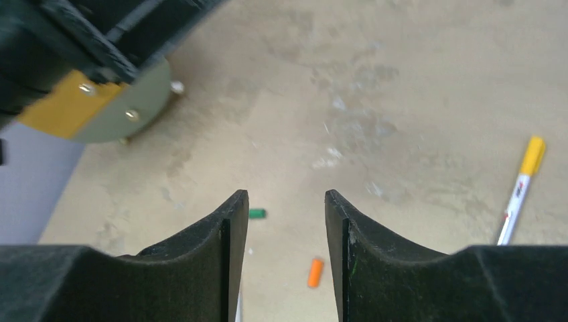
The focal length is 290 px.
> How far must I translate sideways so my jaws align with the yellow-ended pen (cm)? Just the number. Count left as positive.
-25.1
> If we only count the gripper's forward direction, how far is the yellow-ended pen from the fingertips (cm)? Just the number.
11.1
